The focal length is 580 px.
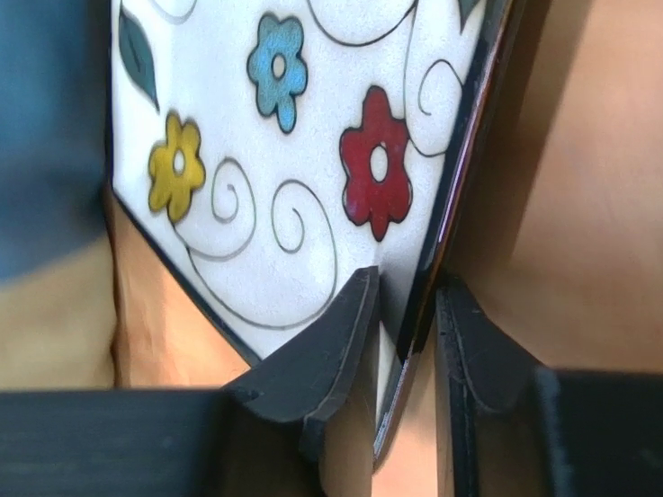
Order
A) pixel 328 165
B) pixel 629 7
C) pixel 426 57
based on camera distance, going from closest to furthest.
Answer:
pixel 629 7 < pixel 426 57 < pixel 328 165

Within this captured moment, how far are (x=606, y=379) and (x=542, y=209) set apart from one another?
0.325 feet

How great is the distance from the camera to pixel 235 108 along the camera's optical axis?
0.20 m

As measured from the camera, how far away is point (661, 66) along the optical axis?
0.330ft

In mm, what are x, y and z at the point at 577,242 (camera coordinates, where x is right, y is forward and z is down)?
(53, 120, -1)

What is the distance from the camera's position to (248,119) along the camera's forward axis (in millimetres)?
191

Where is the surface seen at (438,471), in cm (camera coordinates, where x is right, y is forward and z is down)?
(2.0, 10.5, 4.0)

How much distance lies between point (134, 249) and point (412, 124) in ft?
0.79

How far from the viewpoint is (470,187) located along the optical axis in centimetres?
14.1

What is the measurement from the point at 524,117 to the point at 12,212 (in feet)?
0.85

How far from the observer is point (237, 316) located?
0.21 meters

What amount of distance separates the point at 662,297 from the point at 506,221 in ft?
0.13

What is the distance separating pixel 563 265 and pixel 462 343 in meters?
0.04

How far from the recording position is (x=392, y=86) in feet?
0.46

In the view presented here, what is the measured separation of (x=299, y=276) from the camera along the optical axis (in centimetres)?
18.2

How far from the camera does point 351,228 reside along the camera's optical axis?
15.8cm

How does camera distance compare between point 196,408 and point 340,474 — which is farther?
point 340,474

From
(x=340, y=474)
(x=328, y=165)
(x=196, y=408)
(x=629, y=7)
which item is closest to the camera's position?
(x=196, y=408)

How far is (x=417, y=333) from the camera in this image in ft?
0.47

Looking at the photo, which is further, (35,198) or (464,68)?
(35,198)

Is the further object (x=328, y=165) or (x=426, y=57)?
(x=328, y=165)

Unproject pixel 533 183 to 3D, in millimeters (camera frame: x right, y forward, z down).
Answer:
(46, 127, -15)

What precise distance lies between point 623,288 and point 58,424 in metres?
0.11
